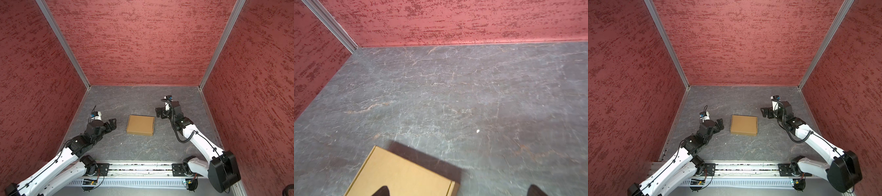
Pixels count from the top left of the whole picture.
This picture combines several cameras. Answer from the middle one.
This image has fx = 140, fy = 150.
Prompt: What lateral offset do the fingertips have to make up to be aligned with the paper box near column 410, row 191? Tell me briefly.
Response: Close to 7.9 cm to the left.

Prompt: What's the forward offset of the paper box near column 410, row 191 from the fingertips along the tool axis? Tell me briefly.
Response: Roughly 10.3 cm.

